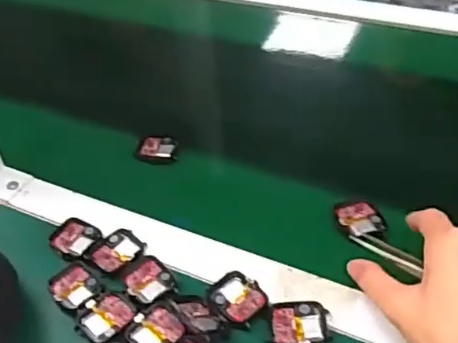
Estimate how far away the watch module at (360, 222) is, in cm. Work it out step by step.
Edge pixels: (334, 216), (385, 221)
Real size: about 4.5 cm
Size in pixels = sqrt((385 - 334)^2 + (221 - 216)^2) = 51 px
Focal length: about 590 px
Distance = focal length * real size / size in pixels = 590 * 4.5 / 51 = 52.1 cm
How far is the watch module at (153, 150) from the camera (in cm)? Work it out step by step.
Edge pixels: (135, 150), (177, 150)
Real size: about 4.4 cm
Size in pixels = 177 - 135 = 42 px
Distance = focal length * real size / size in pixels = 590 * 4.4 / 42 = 61.8 cm
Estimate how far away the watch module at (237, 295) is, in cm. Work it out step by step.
Edge pixels: (219, 279), (255, 317)
Real size: about 4.1 cm
Size in pixels = sqrt((255 - 219)^2 + (317 - 279)^2) = 52 px
Distance = focal length * real size / size in pixels = 590 * 4.1 / 52 = 46.5 cm
